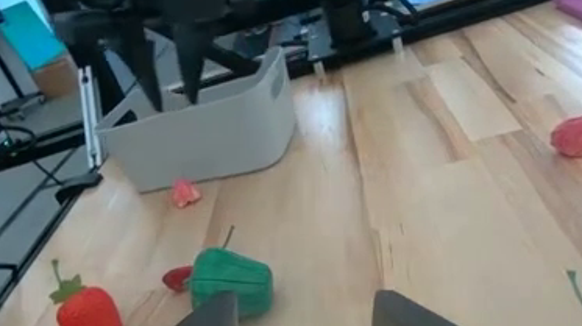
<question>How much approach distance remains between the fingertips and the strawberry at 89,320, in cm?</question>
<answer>20.7 cm ahead.</answer>
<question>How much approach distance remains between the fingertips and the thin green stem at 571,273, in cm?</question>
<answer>14.2 cm ahead.</answer>
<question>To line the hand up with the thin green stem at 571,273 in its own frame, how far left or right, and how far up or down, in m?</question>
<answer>Move 0.151 m to the right and 0.064 m down.</answer>
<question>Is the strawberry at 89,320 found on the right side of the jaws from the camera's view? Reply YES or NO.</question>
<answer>NO</answer>
